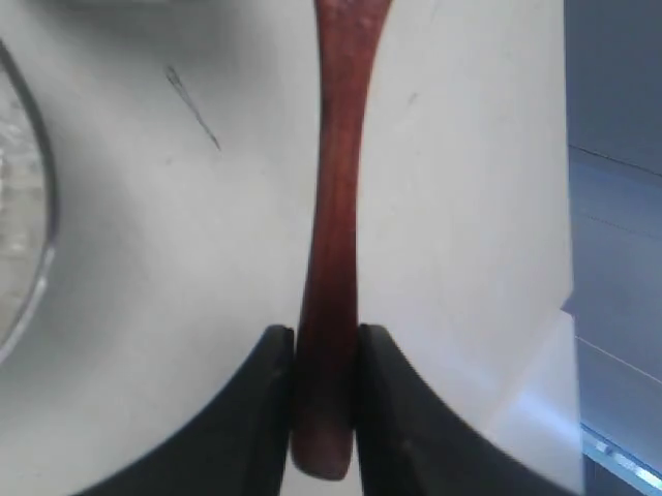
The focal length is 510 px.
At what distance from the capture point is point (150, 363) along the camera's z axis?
250 mm

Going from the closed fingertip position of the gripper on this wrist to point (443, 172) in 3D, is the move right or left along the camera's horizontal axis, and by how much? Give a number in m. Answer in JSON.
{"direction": "right", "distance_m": 0.081}

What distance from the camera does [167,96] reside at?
206 millimetres

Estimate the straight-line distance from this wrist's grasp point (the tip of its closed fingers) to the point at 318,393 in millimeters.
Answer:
16

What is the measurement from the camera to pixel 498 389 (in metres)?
0.592

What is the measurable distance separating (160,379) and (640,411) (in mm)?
1685

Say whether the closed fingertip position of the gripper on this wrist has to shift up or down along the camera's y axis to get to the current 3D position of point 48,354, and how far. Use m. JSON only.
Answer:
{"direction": "down", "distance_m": 0.021}

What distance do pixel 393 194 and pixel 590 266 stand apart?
87.1 centimetres

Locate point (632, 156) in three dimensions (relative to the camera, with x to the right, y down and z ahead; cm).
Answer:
(46.6, -10.8, 79.3)

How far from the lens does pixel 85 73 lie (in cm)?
18.3

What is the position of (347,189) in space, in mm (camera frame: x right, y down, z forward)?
(3, -7, 100)

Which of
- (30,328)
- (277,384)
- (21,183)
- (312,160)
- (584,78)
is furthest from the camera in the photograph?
(584,78)

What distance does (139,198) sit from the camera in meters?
0.215

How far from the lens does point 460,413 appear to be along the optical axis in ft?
1.777

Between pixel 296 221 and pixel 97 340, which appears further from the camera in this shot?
pixel 296 221

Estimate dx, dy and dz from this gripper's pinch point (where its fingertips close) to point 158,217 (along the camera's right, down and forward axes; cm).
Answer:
(-7.4, -3.6, 10.4)

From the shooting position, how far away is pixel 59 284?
0.206 metres

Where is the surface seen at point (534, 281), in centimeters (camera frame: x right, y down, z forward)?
(22.1, 5.9, 55.4)

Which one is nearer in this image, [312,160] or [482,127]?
[312,160]

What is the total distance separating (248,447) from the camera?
0.070 meters

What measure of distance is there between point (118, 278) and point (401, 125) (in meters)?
0.184

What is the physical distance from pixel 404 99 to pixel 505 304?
0.974 feet

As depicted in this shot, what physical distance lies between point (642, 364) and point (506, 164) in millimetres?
1156

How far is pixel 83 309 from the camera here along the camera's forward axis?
216 millimetres

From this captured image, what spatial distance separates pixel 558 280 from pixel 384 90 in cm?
41.8

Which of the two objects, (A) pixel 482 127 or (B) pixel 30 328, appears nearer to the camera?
(B) pixel 30 328

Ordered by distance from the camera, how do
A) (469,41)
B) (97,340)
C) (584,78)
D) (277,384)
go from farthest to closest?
(584,78) → (469,41) → (97,340) → (277,384)
